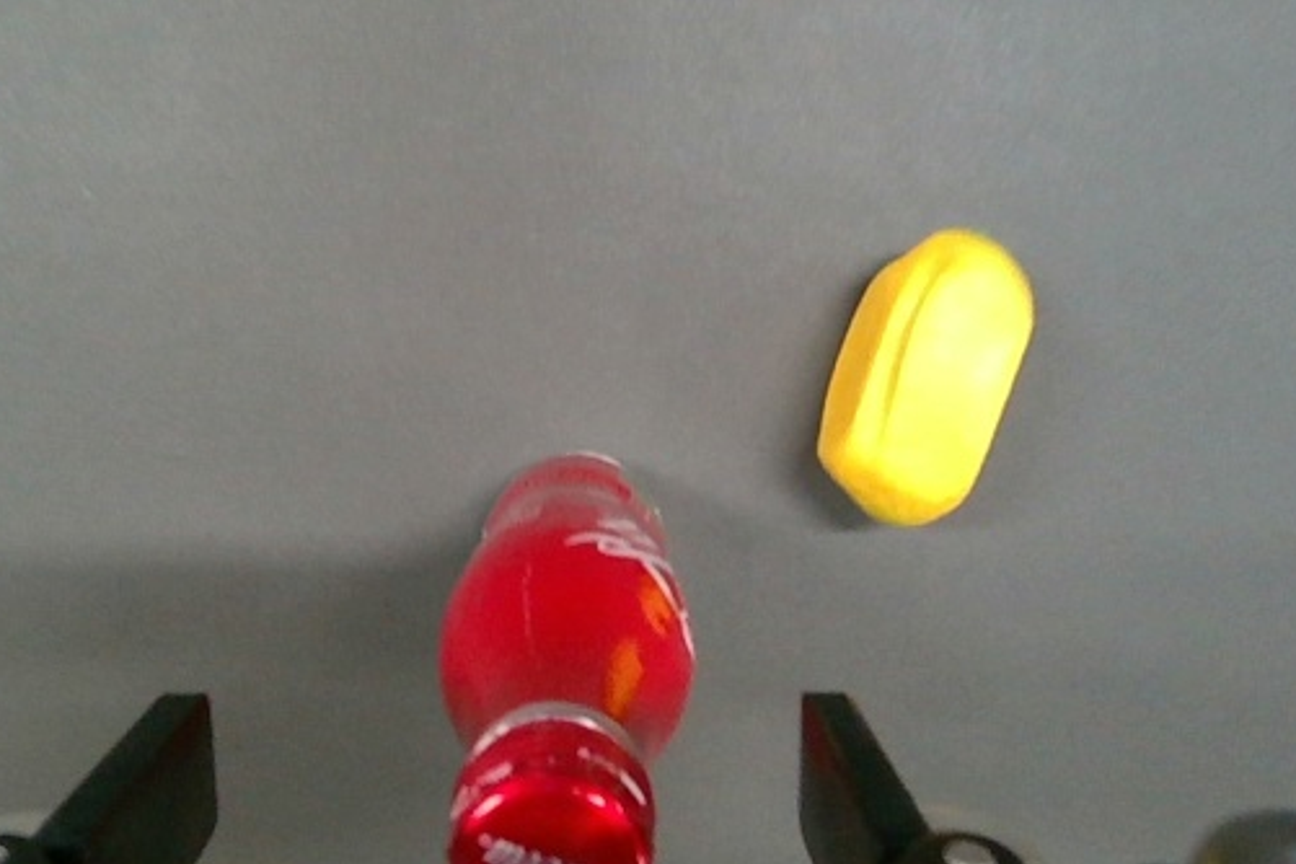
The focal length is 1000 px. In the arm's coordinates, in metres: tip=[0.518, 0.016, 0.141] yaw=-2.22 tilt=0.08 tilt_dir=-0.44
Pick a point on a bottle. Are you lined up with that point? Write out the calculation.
Bottle: at (565, 629)
Going straight down, the gripper lands at: (494, 713)
Offset right in the image: about 0.010 m
Offset up in the image: about 0.006 m
Image right, in the arm's axes = (cos(yaw), sin(yaw)) = (cos(-2.22), sin(-2.22)) = (-0.605, -0.797)
Image up, in the arm's axes = (-sin(yaw), cos(yaw)) = (0.797, -0.605)
Move = offset right * image right + offset up * image up = 0.010 * (-0.605, -0.797) + 0.006 * (0.797, -0.605) = (-0.001, -0.012) m
New position = tip + move = (0.518, 0.016) + (-0.001, -0.012) = (0.517, 0.004) m
Distance to move = sqrt((-0.001)^2 + (-0.012)^2) = 0.012 m
Lined up (within 0.02 m)? 0.012 < 0.02, so yes
